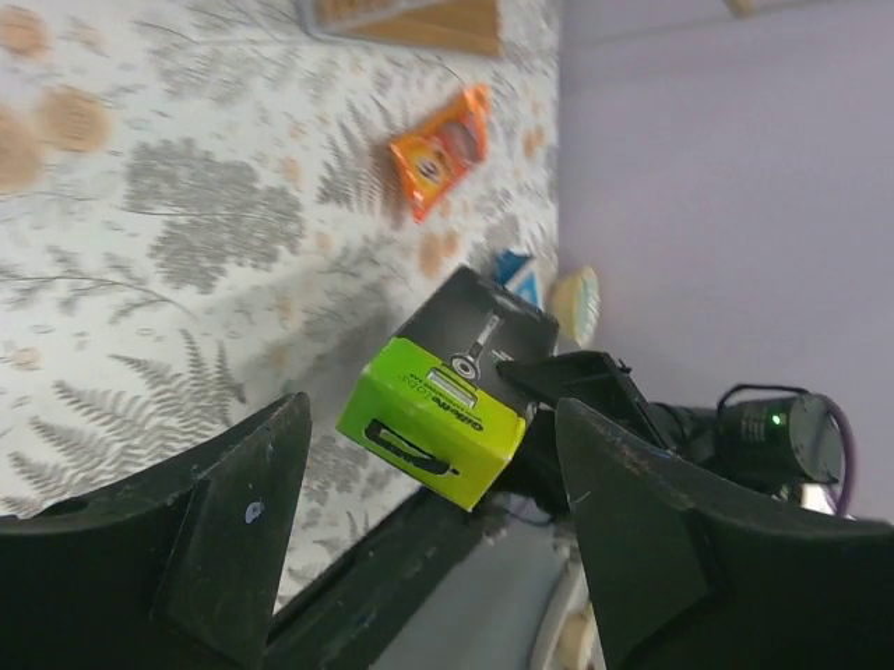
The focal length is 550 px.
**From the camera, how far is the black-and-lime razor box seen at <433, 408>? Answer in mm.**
312

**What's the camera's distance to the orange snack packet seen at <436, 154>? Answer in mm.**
494

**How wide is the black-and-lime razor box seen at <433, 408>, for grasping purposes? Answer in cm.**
10.0

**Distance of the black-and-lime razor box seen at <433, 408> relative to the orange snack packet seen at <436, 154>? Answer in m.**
0.276

